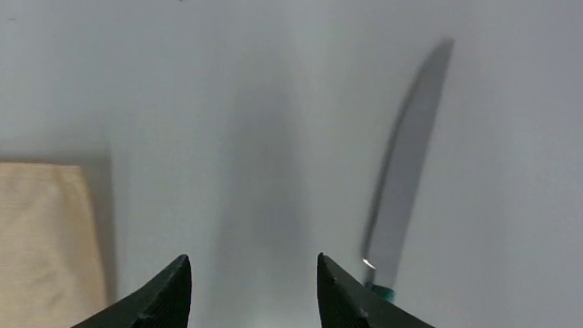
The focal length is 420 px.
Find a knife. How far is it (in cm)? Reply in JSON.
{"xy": [409, 139], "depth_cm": 19.6}
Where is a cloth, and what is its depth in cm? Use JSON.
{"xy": [10, 275], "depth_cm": 17.2}
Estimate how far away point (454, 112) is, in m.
0.20
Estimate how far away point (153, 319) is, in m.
0.09
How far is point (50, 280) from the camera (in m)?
0.17
